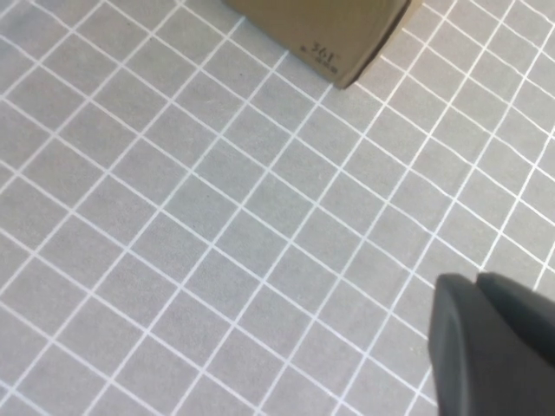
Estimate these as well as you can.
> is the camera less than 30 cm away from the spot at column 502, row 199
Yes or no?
no
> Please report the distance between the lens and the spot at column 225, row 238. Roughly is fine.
approximately 40 cm
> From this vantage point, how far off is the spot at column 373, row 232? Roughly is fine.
approximately 42 cm
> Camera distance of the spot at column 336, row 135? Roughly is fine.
approximately 44 cm
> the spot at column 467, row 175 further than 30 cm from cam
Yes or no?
yes
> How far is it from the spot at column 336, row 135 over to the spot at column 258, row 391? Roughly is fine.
approximately 22 cm
